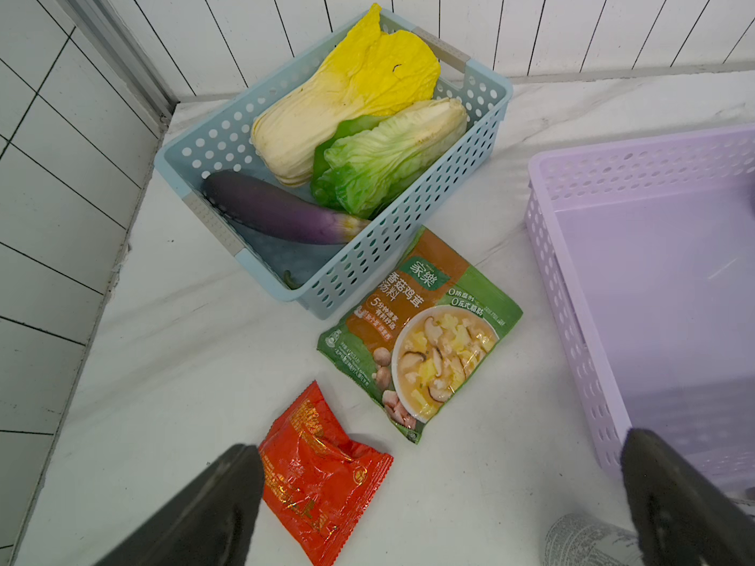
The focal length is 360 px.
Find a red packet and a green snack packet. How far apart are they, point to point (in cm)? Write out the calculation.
Red packet: pixel (326, 472), depth ≈ 27.4 cm
Green snack packet: pixel (415, 338), depth ≈ 32.3 cm
Gap across the image ≈ 10.8 cm
Depth gap = 32.3 − 27.4 = 4.9 cm
Straight-line distance = √(gap across the image² + depth gap²) = √(10.8² + 4.9²) = 11.9 cm
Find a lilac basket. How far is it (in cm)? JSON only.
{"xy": [740, 338], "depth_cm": 32.8}
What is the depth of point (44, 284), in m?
0.336
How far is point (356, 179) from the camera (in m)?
0.309
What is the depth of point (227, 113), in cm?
36.0
